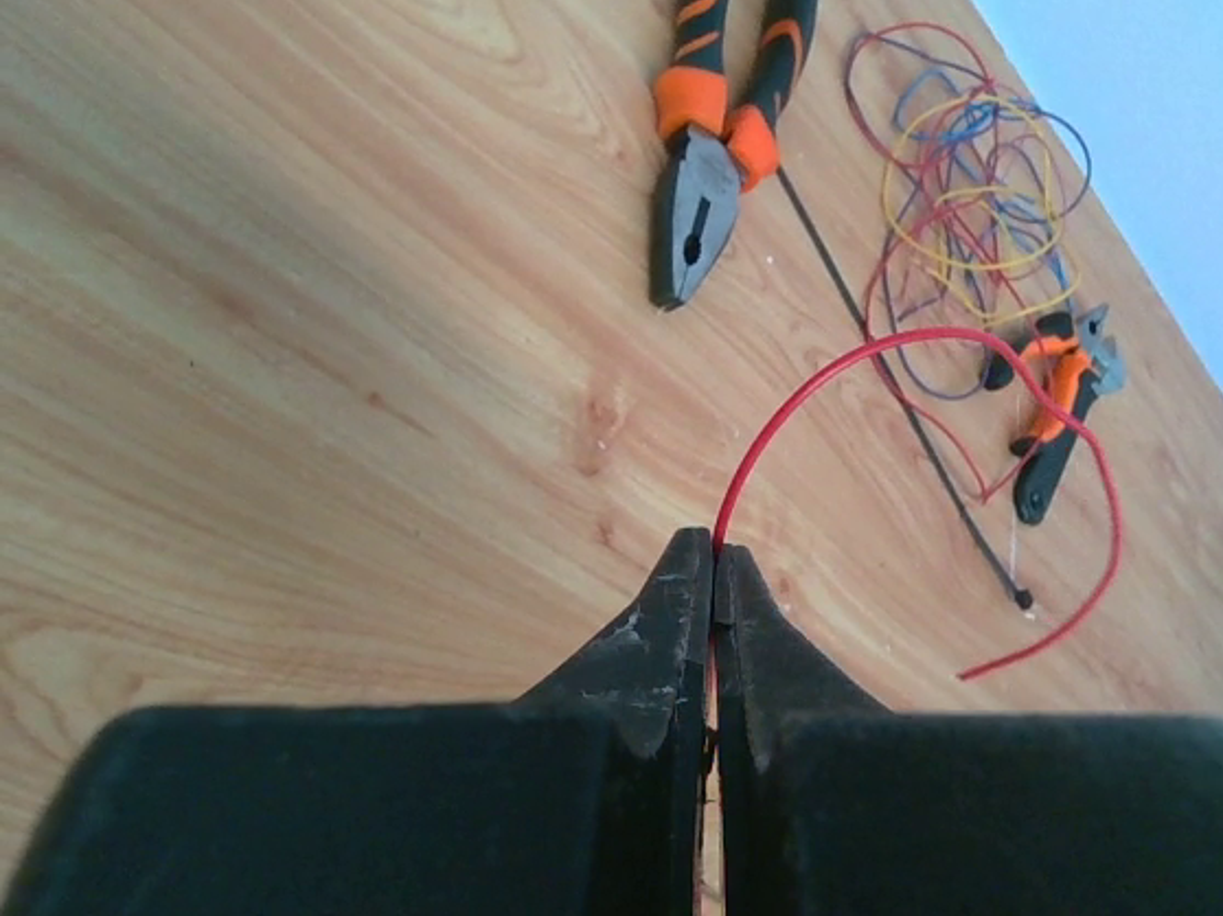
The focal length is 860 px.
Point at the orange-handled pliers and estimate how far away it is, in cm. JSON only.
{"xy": [724, 150], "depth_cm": 30.6}
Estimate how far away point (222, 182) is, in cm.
20.0
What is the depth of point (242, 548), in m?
0.187
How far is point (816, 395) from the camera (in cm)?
34.0
